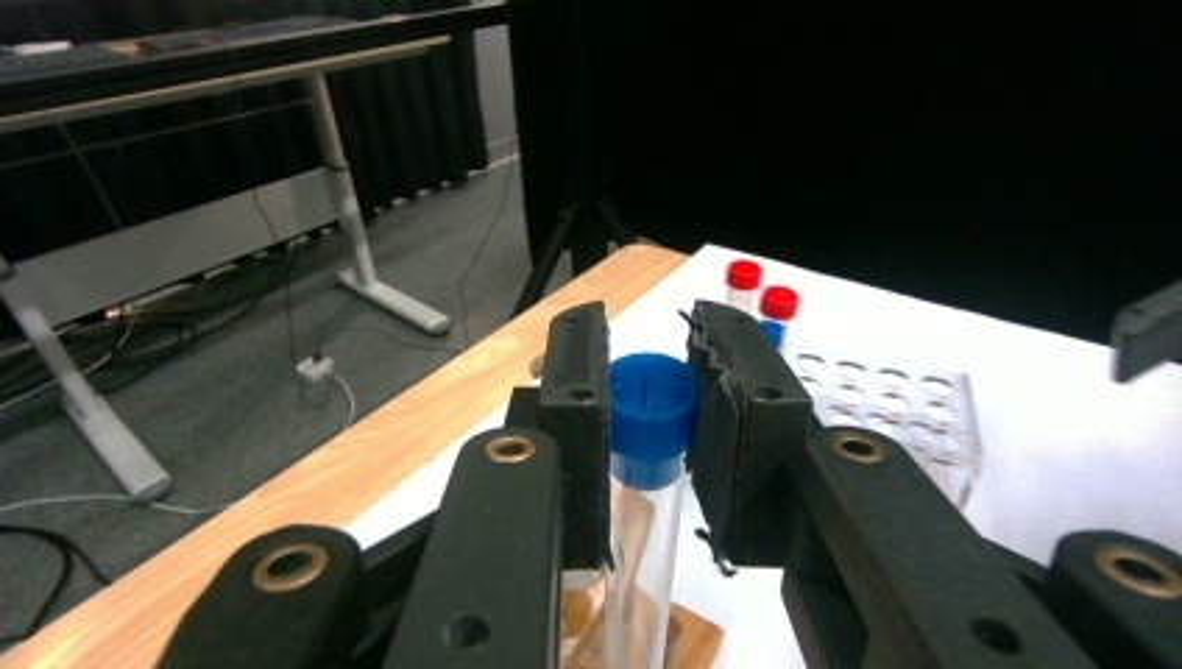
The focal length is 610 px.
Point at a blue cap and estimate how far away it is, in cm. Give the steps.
Position in the image: (653, 386)
Edges: (653, 355), (653, 489)
Size in the image = 489 - 355 = 134 px
Real size ≈ 2.1 cm
Depth = focal length × real size / size in the image = 610 × 2.1 / 134 = 9.6 cm
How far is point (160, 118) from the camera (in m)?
1.589
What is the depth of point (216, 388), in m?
1.504
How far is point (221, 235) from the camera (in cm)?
152.5
